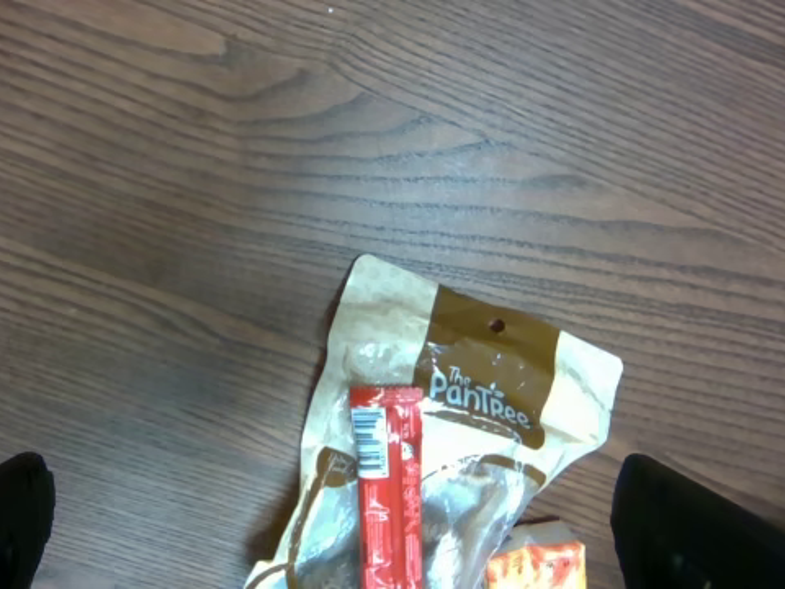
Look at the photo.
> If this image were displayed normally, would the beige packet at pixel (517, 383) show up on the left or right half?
right
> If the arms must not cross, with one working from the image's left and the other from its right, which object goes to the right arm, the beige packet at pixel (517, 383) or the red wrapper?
the beige packet
